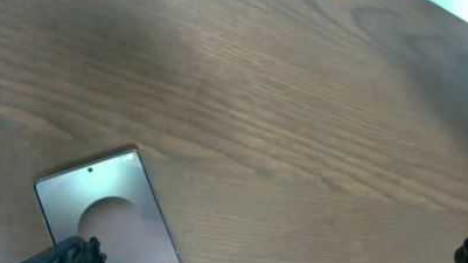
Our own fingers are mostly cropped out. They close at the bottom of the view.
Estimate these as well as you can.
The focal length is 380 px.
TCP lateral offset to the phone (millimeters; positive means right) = -135
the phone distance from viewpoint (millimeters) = 283
